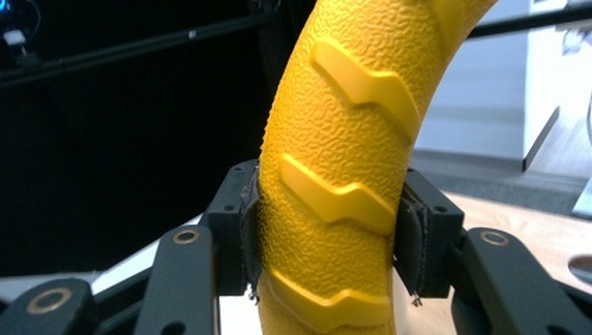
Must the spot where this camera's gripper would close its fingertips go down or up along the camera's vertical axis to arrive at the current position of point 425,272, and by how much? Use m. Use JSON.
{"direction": "down", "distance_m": 0.020}

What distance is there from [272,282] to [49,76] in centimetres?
118.0

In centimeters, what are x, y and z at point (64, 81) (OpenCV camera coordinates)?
(-79.2, -29.4, 103.4)

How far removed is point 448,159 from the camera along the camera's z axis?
1.739 metres

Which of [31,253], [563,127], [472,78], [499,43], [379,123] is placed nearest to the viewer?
[379,123]

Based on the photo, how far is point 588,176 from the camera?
4.334 ft

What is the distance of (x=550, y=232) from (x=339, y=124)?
1.458 ft

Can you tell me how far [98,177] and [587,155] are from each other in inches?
85.71

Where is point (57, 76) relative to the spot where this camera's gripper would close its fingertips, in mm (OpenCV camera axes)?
(-755, -293, 834)

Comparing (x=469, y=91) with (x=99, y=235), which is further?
(x=469, y=91)

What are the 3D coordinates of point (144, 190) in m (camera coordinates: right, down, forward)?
(-0.639, 0.099, 1.280)

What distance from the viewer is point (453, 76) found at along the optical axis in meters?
1.521

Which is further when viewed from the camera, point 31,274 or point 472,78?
point 472,78

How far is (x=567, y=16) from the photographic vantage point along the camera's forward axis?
0.744 metres

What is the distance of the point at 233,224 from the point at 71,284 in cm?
3.3

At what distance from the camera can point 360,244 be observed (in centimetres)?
7.3

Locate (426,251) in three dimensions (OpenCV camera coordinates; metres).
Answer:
(0.032, 0.020, 0.073)

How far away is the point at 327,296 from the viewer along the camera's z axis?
2.84 inches

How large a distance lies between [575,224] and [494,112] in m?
1.296

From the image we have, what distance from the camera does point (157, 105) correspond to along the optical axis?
122.7 cm

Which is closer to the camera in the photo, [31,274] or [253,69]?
[31,274]

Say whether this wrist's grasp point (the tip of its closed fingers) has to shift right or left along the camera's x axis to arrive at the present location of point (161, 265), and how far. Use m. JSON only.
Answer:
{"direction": "left", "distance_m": 0.036}

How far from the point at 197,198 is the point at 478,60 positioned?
147.0 centimetres

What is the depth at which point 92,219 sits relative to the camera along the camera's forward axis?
118.6 centimetres

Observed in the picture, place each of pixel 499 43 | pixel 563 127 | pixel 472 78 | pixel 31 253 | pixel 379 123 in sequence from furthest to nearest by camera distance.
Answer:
pixel 563 127 → pixel 472 78 → pixel 499 43 → pixel 31 253 → pixel 379 123

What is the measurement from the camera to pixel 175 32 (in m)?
1.197

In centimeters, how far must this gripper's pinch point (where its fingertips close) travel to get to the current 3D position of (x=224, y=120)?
136.9
